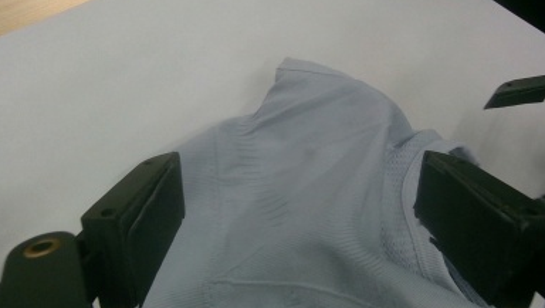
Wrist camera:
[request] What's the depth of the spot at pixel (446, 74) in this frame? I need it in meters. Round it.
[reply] 0.34m
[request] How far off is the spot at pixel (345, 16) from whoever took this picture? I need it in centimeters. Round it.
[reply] 34cm
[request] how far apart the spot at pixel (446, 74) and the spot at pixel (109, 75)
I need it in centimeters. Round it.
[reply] 34cm
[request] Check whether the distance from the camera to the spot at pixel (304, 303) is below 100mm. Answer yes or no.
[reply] No
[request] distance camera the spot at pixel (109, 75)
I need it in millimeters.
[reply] 248mm
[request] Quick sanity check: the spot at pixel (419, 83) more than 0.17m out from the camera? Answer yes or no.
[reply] Yes
